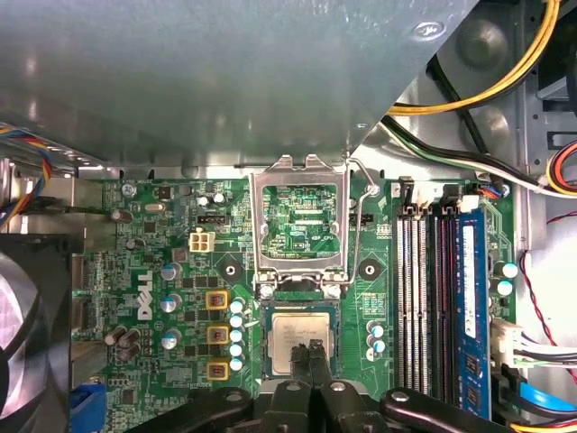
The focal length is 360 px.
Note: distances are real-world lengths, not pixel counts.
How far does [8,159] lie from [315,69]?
14.4 cm

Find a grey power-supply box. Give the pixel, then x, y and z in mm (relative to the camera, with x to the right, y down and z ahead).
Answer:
(224, 82), at (-16, -36, 91)

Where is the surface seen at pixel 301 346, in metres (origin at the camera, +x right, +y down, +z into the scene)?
(0.006, 0.059, 0.167)

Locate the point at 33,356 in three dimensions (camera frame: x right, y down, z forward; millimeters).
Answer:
(-97, 52, 134)

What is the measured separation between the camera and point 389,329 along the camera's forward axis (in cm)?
19.3

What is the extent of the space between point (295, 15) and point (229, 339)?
16.3 centimetres

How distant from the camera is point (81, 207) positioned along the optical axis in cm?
17.3

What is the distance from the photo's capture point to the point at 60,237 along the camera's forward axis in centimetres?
13.4

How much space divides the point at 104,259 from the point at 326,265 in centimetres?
12.1

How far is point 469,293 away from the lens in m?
0.173

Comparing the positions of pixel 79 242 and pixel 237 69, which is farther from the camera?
pixel 79 242

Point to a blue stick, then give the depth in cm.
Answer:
[469,307], 17.3 cm

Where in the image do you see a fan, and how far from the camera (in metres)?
[28,334], 0.132 metres

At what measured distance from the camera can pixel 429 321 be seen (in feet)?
0.626

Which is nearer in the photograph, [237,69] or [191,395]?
[237,69]

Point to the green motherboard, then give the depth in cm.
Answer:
[161,262], 19.3 cm

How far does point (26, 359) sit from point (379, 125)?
0.650 feet

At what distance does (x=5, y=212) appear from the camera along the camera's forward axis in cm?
14.7

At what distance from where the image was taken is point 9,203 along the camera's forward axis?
0.152 metres

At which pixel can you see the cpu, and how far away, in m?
(290, 330), 0.185 m

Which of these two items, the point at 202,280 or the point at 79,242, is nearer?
the point at 79,242

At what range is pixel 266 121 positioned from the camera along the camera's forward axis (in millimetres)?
123
